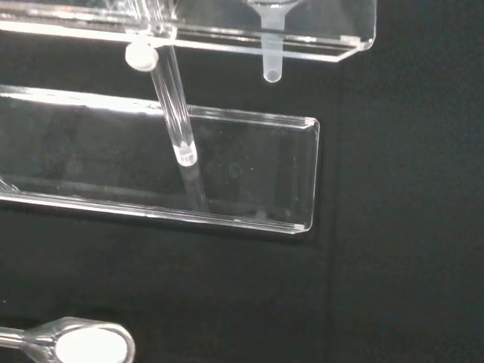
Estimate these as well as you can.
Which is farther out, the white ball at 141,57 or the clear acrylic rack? That would be the clear acrylic rack.
